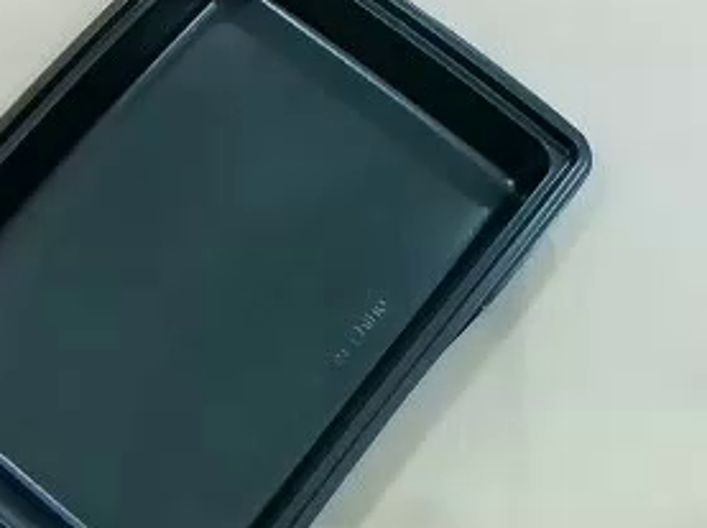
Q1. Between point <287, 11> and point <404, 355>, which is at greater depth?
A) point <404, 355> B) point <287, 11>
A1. B) point <287, 11>

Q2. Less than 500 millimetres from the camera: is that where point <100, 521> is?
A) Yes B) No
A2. A) Yes

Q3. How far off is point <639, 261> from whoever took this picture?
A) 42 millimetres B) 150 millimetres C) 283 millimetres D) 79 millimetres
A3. C) 283 millimetres

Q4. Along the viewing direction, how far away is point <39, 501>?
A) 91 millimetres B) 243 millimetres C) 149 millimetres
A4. B) 243 millimetres

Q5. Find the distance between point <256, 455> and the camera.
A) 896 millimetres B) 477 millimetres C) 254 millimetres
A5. C) 254 millimetres

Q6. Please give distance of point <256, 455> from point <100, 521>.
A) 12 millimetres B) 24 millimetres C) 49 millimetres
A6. C) 49 millimetres

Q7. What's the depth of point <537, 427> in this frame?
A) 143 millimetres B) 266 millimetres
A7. B) 266 millimetres

